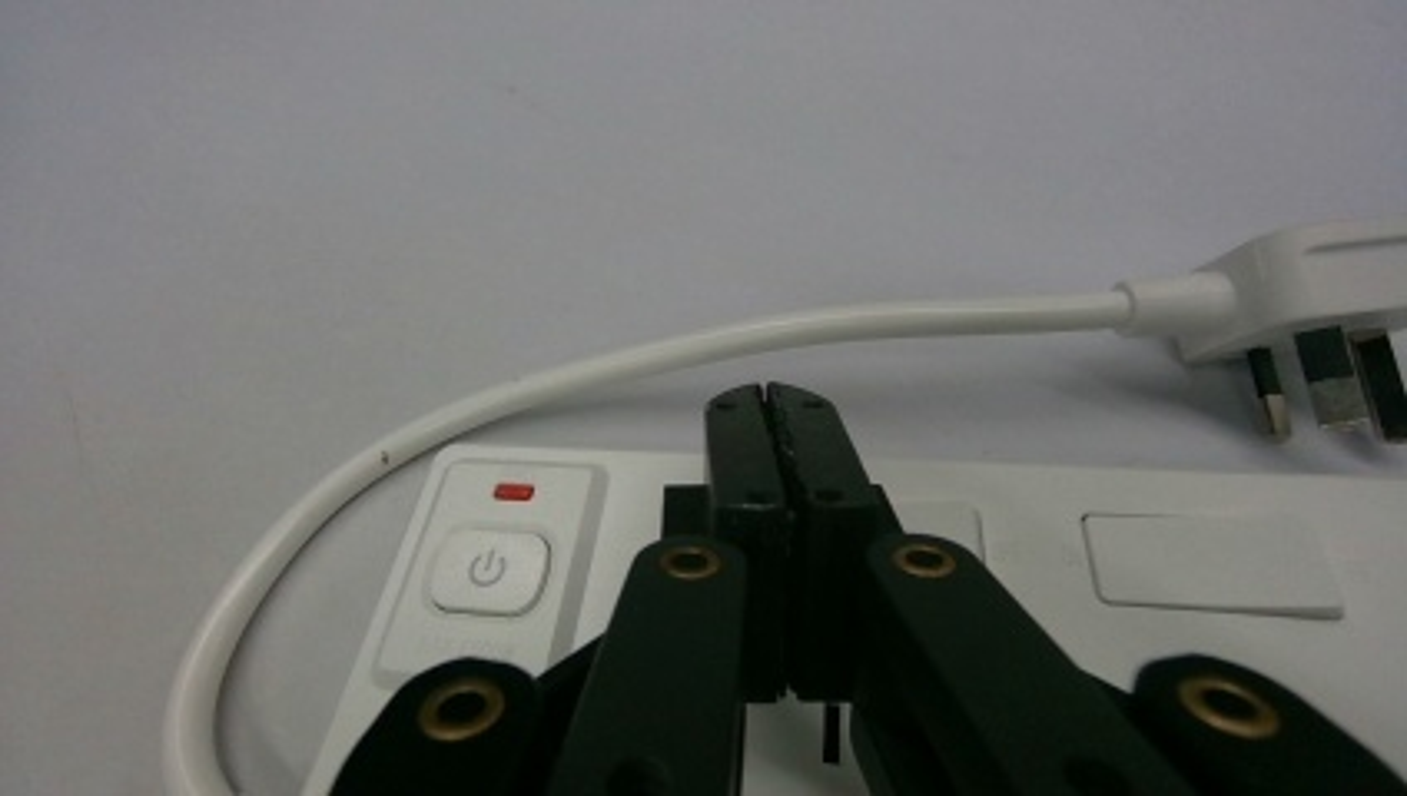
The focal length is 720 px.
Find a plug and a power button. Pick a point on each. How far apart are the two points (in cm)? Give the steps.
Plug: pixel (1312, 313), depth ≈ 11.6 cm
Power button: pixel (486, 568), depth ≈ 10.8 cm
Difference across the image ≈ 13.7 cm
Depth difference = 11.6 - 10.8 = 0.8 cm
Distance = sqrt(difference across the image^2 + depth difference^2) = sqrt(13.7^2 + 0.8^2) = 13.7 cm
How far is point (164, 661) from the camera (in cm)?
13.5
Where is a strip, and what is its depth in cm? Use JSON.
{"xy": [1196, 562], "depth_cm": 9.9}
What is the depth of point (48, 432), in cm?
17.6
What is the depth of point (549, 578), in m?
0.107
